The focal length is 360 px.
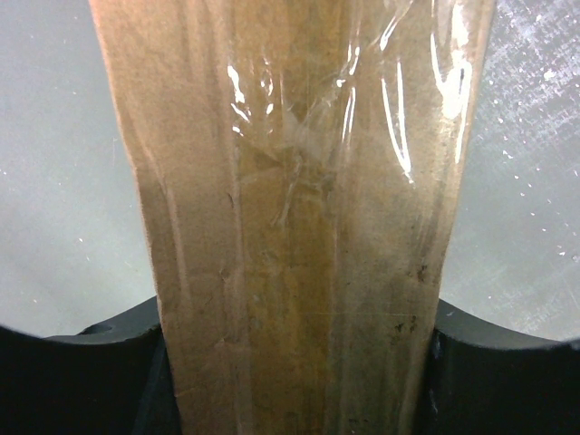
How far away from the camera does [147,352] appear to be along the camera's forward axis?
66mm

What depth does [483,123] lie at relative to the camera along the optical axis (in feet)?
0.698

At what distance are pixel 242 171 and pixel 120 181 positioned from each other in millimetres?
253

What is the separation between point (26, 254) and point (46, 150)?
0.370 feet

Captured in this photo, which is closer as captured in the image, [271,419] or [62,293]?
[271,419]

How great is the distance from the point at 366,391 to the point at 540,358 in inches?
1.60

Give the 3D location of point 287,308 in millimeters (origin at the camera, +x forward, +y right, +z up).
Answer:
(68, -1, -17)

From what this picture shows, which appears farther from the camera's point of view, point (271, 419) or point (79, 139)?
point (79, 139)

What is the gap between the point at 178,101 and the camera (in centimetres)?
6.0

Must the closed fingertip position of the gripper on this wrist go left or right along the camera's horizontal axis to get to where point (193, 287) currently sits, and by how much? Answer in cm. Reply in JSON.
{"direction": "left", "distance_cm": 2.1}

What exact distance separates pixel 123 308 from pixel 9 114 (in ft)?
0.611

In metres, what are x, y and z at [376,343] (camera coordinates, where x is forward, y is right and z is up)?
(0.071, 0.017, -0.025)

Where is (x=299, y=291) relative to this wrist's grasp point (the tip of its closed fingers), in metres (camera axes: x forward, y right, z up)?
(-0.082, 0.000, 0.005)

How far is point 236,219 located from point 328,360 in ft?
0.112

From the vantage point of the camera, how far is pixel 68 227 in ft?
1.004

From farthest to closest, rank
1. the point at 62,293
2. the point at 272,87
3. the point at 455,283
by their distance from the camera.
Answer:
the point at 62,293 > the point at 455,283 > the point at 272,87

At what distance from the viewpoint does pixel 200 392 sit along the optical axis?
7.6cm

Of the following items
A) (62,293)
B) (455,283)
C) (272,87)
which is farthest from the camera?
(62,293)

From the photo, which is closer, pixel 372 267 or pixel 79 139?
pixel 372 267

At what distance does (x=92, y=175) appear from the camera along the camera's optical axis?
28.1 centimetres

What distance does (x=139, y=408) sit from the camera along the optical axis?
0.066m

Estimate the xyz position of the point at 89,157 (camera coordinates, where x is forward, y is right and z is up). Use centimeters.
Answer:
(27.5, -16.1, 4.8)

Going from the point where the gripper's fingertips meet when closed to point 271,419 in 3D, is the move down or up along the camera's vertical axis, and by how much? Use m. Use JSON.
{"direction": "down", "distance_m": 0.024}

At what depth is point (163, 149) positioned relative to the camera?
6.2 cm

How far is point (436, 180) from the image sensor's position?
6.4 centimetres

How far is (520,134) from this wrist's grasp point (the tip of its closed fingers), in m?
0.164
